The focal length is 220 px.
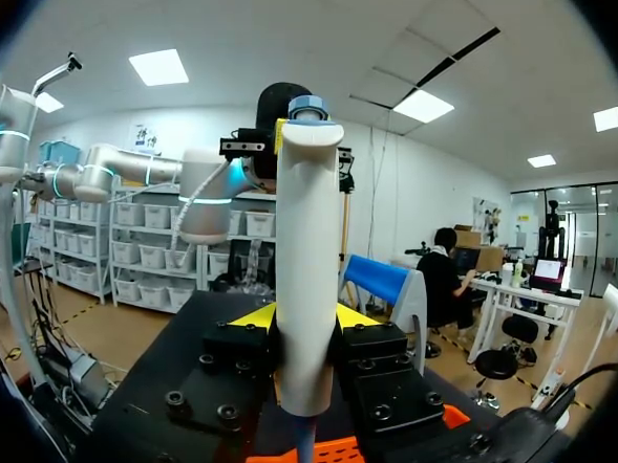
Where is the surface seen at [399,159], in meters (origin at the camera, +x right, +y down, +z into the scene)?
(1.372, -1.081, 3.040)

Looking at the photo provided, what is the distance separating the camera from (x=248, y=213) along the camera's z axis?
2052 millimetres

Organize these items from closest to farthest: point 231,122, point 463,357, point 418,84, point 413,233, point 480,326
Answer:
1. point 480,326
2. point 463,357
3. point 418,84
4. point 231,122
5. point 413,233

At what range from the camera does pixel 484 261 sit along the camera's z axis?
257.0cm

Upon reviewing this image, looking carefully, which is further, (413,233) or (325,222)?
(413,233)

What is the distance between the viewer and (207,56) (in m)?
1.426

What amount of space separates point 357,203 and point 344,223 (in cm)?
58.7

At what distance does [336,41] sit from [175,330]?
2.101m

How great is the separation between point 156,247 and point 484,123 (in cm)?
420.6

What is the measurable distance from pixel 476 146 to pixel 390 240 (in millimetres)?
2334

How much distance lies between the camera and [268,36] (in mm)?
1255

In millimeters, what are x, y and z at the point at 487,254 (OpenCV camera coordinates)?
(2750, 373, 2586)

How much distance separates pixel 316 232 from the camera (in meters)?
0.083

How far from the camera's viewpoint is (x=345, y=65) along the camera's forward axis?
1.630 metres

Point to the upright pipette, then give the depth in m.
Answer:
(307,252), 0.083 m

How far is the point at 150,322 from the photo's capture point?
1.671m

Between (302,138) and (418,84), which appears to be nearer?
(302,138)

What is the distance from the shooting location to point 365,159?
290.4cm
